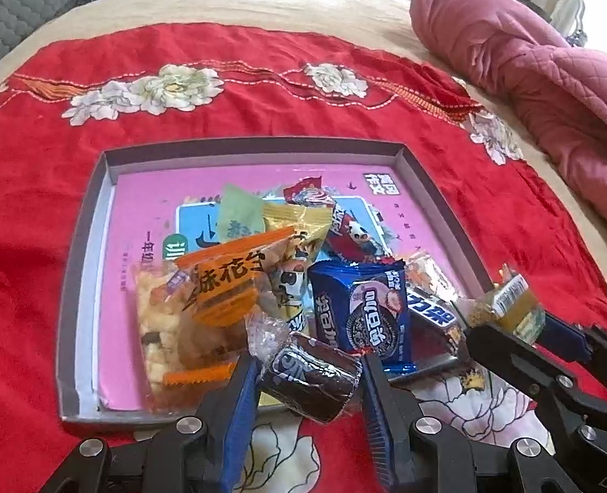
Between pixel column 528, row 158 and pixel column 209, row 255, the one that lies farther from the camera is pixel column 528, row 158.
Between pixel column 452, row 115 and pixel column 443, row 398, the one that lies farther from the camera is pixel column 452, row 115.
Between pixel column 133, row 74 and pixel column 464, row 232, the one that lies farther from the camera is pixel column 133, row 74.
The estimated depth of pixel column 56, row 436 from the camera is 12.9 cm.
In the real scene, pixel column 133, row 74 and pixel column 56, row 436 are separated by 43.9 cm, point to point.
